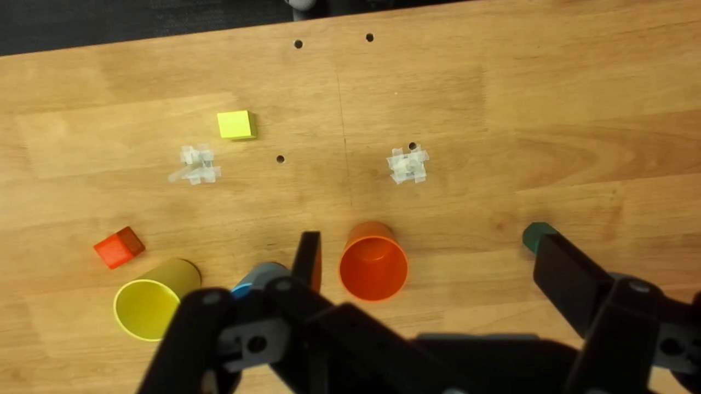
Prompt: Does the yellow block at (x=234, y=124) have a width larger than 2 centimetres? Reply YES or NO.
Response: YES

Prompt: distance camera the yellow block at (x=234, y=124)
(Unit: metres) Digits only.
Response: 0.451

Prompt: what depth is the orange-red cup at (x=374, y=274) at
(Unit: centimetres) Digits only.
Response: 49.4

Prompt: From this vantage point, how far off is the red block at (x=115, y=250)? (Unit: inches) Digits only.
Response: 19.3

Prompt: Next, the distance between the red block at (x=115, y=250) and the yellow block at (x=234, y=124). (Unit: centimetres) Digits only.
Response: 21.8

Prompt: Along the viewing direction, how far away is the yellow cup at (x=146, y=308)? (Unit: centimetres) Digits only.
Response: 49.3

